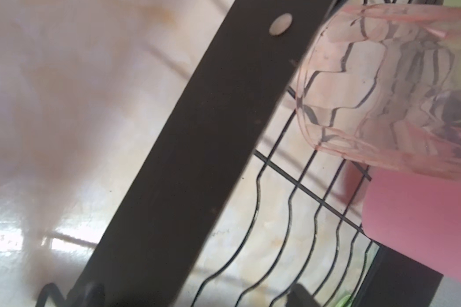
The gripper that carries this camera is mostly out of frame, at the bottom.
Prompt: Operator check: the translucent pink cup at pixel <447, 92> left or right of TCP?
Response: right

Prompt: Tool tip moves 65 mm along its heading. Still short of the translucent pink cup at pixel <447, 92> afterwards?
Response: No

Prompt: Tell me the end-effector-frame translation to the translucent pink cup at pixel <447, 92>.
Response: Right 98 mm, up 50 mm, forward 44 mm

